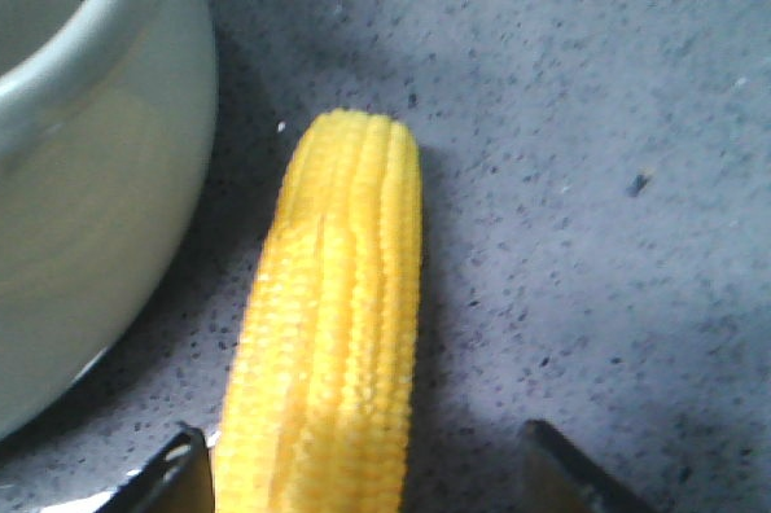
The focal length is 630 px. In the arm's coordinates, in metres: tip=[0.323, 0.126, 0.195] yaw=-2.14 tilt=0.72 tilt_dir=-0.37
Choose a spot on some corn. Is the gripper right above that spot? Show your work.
Corn: at (309, 463)
Spot straight below the gripper: (394, 482)
Offset right in the picture ≈ -0.018 m
Offset up in the picture ≈ 0.005 m
Picture right, in the arm's axes = (cos(yaw), sin(yaw)) = (cos(-2.14), sin(-2.14)) = (-0.539, -0.842)
Picture up, in the arm's axes = (-sin(yaw), cos(yaw)) = (0.842, -0.539)
Move = offset right × picture right + offset up × picture up = -0.018 × (-0.539, -0.842) + 0.005 × (0.842, -0.539) = (0.014, 0.012) m
New position = tip + move = (0.323, 0.126) + (0.014, 0.012) = (0.337, 0.138) m
Length of the move = √(0.014² + 0.012²) = 0.018 m
Lined up (within 0.02 m)? 0.018 < 0.02, so yes
